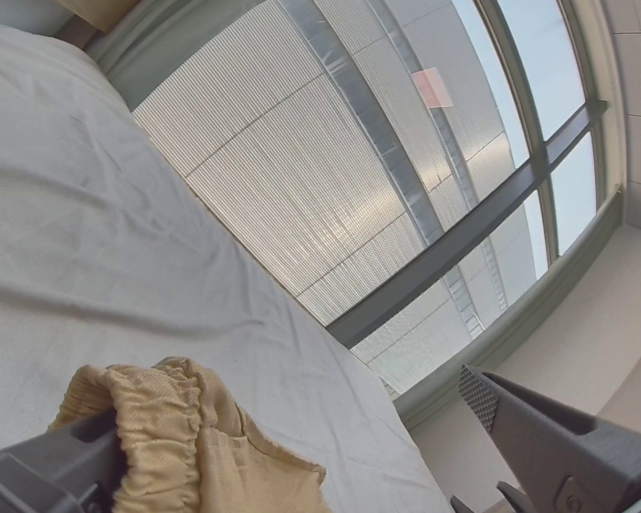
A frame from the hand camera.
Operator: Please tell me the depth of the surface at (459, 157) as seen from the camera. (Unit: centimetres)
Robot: 124.3
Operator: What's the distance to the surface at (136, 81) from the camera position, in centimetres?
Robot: 65.8
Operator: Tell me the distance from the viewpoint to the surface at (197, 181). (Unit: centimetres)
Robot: 94.8
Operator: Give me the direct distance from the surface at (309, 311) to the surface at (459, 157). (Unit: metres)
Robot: 1.098
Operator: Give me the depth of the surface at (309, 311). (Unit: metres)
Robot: 1.356
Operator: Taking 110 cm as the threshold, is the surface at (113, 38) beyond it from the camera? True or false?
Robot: false
